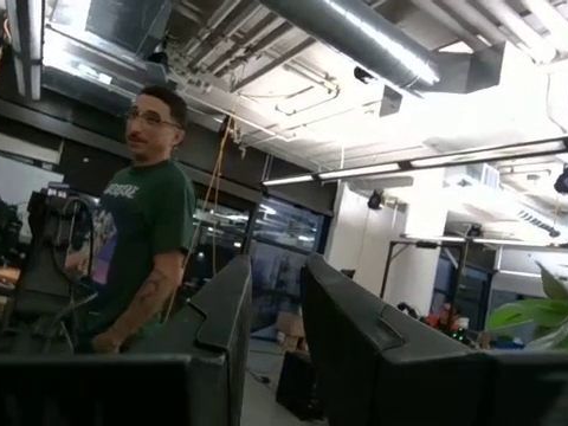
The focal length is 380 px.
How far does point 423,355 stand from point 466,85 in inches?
116.30

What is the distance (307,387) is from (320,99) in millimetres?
2742

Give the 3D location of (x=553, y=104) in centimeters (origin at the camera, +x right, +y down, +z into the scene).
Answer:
(175.4, -70.9, 267.2)

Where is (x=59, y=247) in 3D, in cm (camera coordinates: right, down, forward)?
(-28.7, 4.5, 46.6)

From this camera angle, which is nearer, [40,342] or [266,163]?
[40,342]

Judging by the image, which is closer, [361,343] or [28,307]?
[361,343]

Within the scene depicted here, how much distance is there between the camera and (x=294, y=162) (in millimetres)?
5492

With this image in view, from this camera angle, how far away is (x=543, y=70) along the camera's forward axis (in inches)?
104.17

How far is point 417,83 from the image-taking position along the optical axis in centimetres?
273.7

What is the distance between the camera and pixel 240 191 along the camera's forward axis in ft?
17.238

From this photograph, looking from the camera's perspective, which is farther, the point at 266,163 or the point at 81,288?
the point at 266,163

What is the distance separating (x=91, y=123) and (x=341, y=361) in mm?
5148

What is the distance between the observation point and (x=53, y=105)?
4.292 m

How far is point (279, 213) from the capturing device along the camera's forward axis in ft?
17.798

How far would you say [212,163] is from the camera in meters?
5.126

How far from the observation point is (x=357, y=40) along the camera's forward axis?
2.316 meters

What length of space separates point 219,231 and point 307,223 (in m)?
1.267

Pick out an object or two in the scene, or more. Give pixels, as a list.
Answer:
- person (137, 238)
